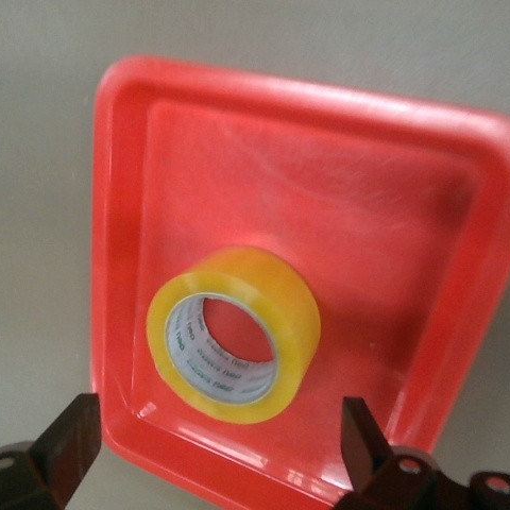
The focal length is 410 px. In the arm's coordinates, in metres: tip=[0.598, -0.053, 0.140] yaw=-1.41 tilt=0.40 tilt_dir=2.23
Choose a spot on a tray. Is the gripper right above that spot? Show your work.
Tray: at (388, 211)
Spot straight below the gripper: (285, 314)
Gap right in the picture ≈ 0.052 m
Gap up in the picture ≈ 0.056 m
Picture right, in the arm's axes = (cos(yaw), sin(yaw)) = (cos(-1.41), sin(-1.41)) = (0.160, -0.987)
Picture up, in the arm's axes = (-sin(yaw), cos(yaw)) = (0.987, 0.160)
Move = gap right × picture right + gap up × picture up = 0.052 × (0.160, -0.987) + 0.056 × (0.987, 0.160) = (0.064, -0.042) m
Goal = tip + move = (0.598, -0.053) + (0.064, -0.042) = (0.662, -0.095) m
Distance to move = √(0.064² + (-0.042)²) = 0.077 m
Lined up (within 0.02 m)? 0.077 ≥ 0.02, so no
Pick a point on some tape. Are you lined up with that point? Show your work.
Tape: at (285, 300)
Spot straight below the gripper: (285, 314)
Gap right in the picture ≈ -0.003 m
Gap up in the picture ≈ 0.006 m
Picture right, in the arm's axes = (cos(yaw), sin(yaw)) = (cos(-1.41), sin(-1.41)) = (0.160, -0.987)
Picture up, in the arm's axes = (-sin(yaw), cos(yaw)) = (0.987, 0.160)
Move = gap right × picture right + gap up × picture up = -0.003 × (0.160, -0.987) + 0.006 × (0.987, 0.160) = (0.005, 0.004) m
Goal = tip + move = (0.598, -0.053) + (0.005, 0.004) = (0.603, -0.049) m
Distance to move = √(0.005² + 0.004²) = 0.006 m
Lined up (within 0.02 m)? 0.006 < 0.02, so yes
